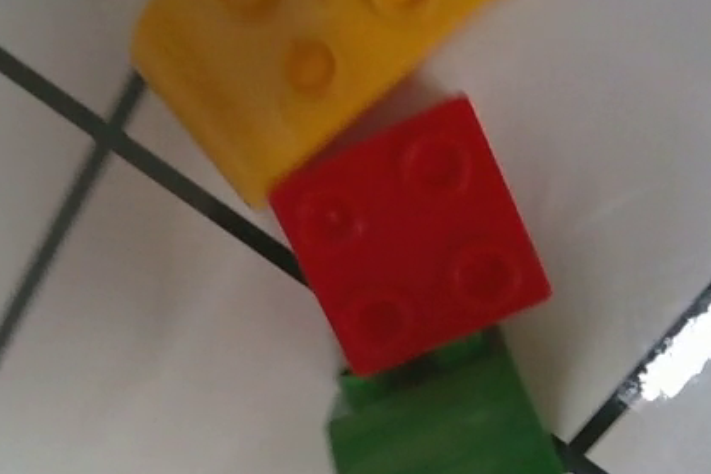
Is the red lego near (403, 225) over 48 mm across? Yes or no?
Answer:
No
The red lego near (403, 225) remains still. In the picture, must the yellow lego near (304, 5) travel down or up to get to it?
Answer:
Down
